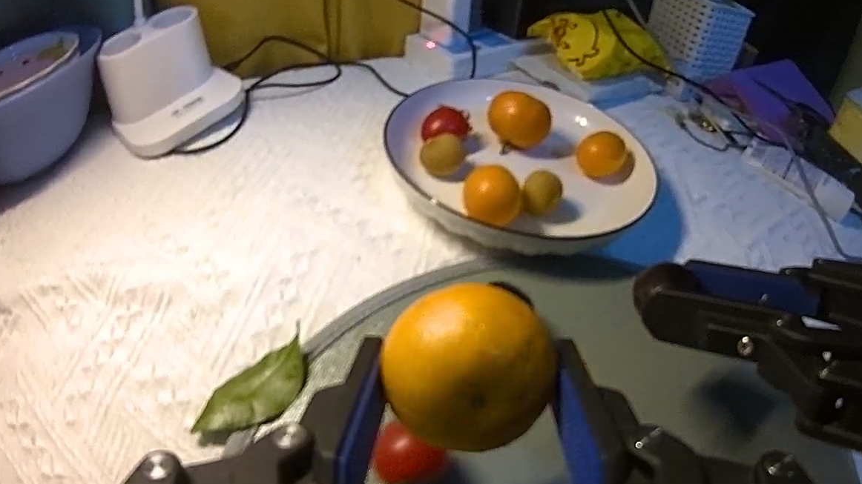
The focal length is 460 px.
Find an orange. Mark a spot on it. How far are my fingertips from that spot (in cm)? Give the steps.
Where the fingertips would meet: at (464, 357), depth ≈ 13.1 cm
Orange: at (469, 363), depth ≈ 9.4 cm
Forward = object depth - fingertip depth = 9.4 - 13.1 = -3.7 cm
Right of the fingertips ≈ 0.1 cm
Down from the fingertips ≈ -0.8 cm
Total distance = √(forward² + right² + down²) = √((-3.7)² + 0.1² + (-0.8)²) = 3.8 cm
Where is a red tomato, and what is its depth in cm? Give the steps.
Location: (445, 119)
Edges: (422, 125), (469, 120)
Size in pixels = √((469 - 422)² + (125 - 120)²) = 47 px
Real size ≈ 3.1 cm
Depth = focal length × real size / size in pixels = 460 × 3.1 / 47 = 30.3 cm
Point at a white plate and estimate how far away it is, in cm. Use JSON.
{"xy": [593, 213], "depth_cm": 27.6}
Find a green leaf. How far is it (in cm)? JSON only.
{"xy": [260, 393], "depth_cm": 16.4}
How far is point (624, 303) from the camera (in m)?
0.230
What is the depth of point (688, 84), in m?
0.434
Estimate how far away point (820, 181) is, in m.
0.323
